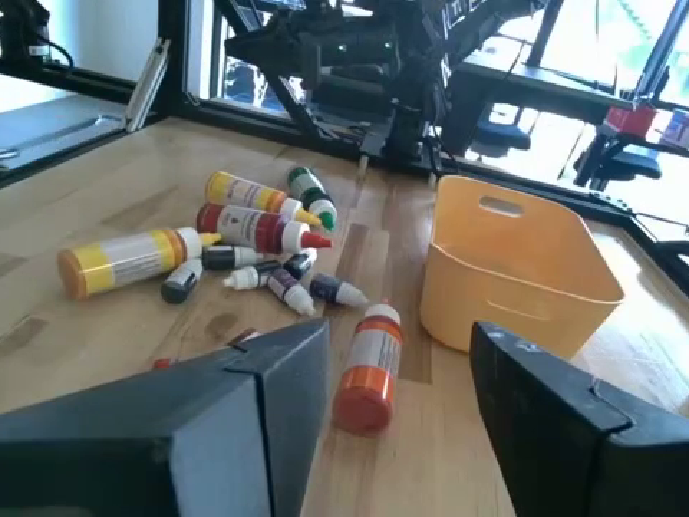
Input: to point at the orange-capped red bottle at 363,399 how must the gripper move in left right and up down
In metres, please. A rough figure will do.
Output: Left 0.01 meters, down 0.11 meters.
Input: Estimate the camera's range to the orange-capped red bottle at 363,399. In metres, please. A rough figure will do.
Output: 0.26 meters.
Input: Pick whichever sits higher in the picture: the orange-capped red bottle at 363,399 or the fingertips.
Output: The fingertips.
